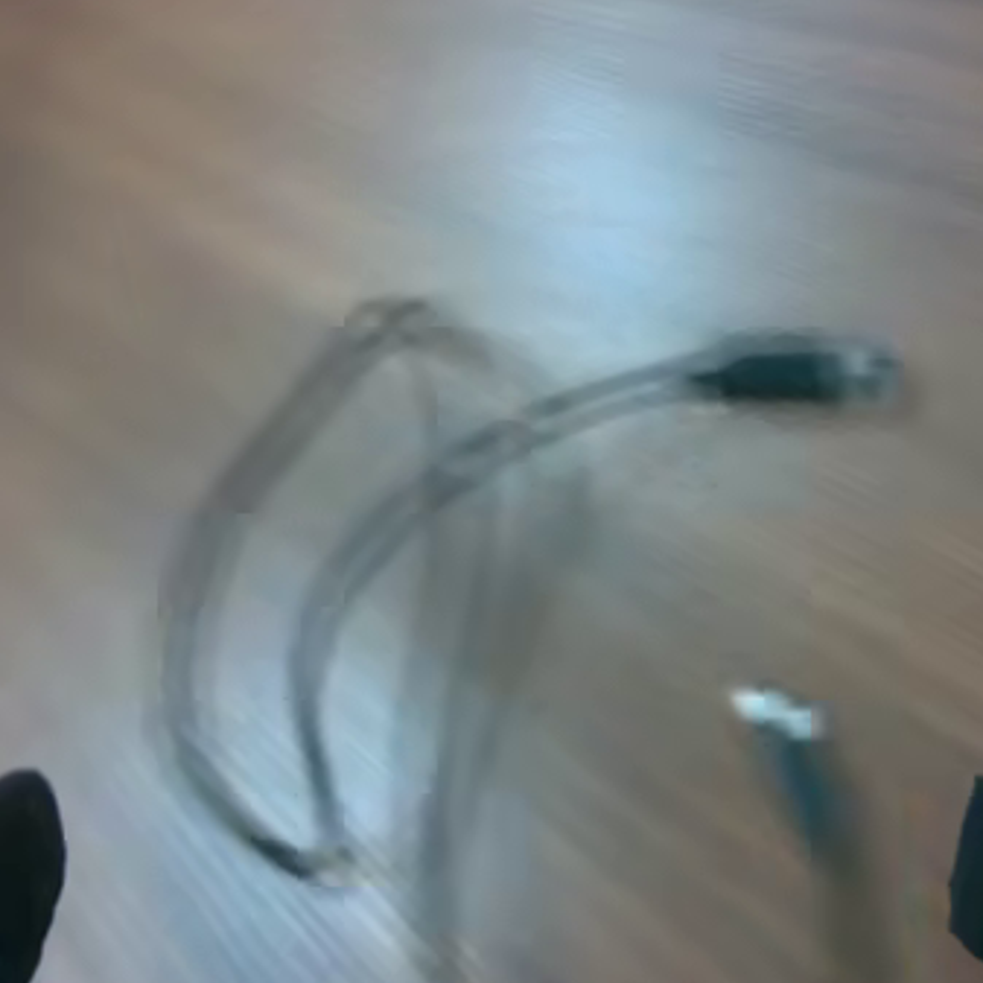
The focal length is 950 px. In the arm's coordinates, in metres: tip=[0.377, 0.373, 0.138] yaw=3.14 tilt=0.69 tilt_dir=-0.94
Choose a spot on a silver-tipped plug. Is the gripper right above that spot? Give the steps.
Silver-tipped plug: pixel (783, 719)
Going straight down, the gripper lands at: (792, 684)
Gap right in the image ≈ -0.002 m
Gap up in the image ≈ -0.008 m
Image right, in the arm's axes = (cos(yaw), sin(yaw)) = (cos(3.14), sin(3.14)) = (-1.000, 0.002)
Image up, in the arm's axes = (-sin(yaw), cos(yaw)) = (-0.002, -1.000)
Move = gap right · image right + gap up · image up = -0.002 · (-1.000, 0.002) + (-0.008) · (-0.002, -1.000) = (0.002, 0.008) m
New position = tip + move = (0.377, 0.373) + (0.002, 0.008) = (0.379, 0.381) m
Distance to move = √(0.002² + 0.008²) = 0.008 m
Lined up (within 0.02 m)? 0.008 < 0.02, so yes
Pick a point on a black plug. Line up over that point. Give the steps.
Black plug: pixel (794, 377)
Going straight down, the gripper lands at: (792, 684)
Gap right in the image ≈ 0.003 m
Gap up in the image ≈ 0.074 m
Image right, in the arm's axes = (cos(yaw), sin(yaw)) = (cos(3.14), sin(3.14)) = (-1.000, 0.002)
Image up, in the arm's axes = (-sin(yaw), cos(yaw)) = (-0.002, -1.000)
Move = gap right · image right + gap up · image up = 0.003 · (-1.000, 0.002) + 0.074 · (-0.002, -1.000) = (-0.003, -0.074) m
New position = tip + move = (0.377, 0.373) + (-0.003, -0.074) = (0.374, 0.299) m
Distance to move = √((-0.003)² + (-0.074)²) = 0.074 m
Lined up to begin with (within 0.02 m)? 0.074 ≥ 0.02, so no
